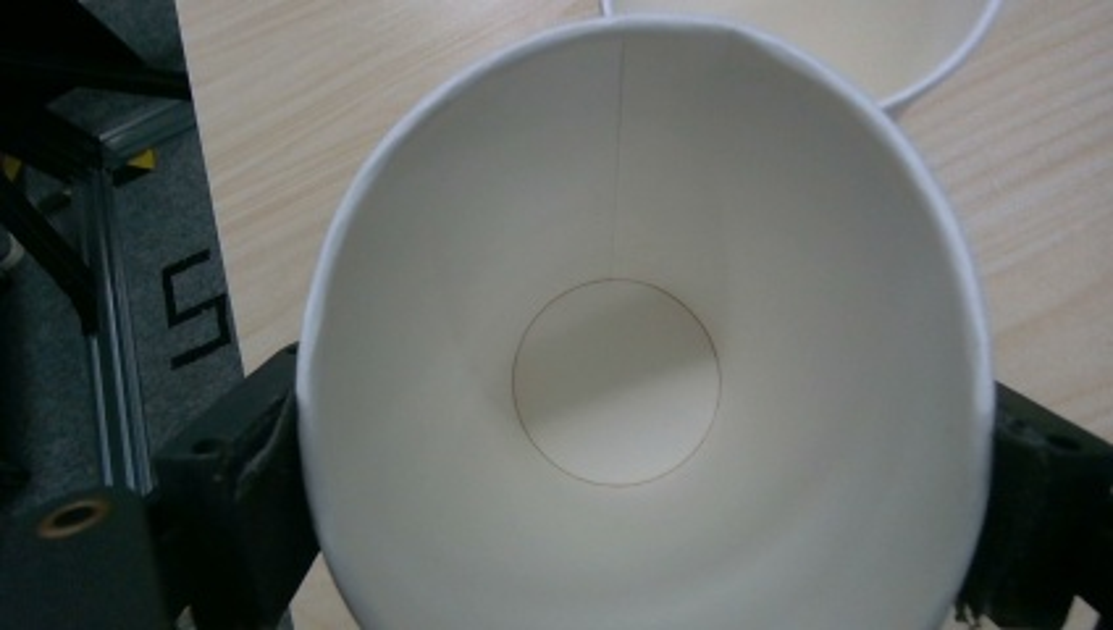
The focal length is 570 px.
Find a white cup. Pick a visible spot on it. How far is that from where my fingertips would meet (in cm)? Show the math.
Where the fingertips would meet: pixel (604, 353), depth ≈ 11.4 cm
White cup: pixel (647, 381), depth ≈ 15.2 cm
Forward = object depth − fingertip depth = 15.2 − 11.4 = 3.8 cm
Right of the fingertips ≈ 1.5 cm
Down from the fingertips ≈ 1.0 cm
Distance = √(forward² + right² + down²) = √(3.8² + 1.5² + 1.0²) = 4.2 cm
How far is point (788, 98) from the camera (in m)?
0.070
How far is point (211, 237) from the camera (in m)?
1.008
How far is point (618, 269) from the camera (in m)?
0.146
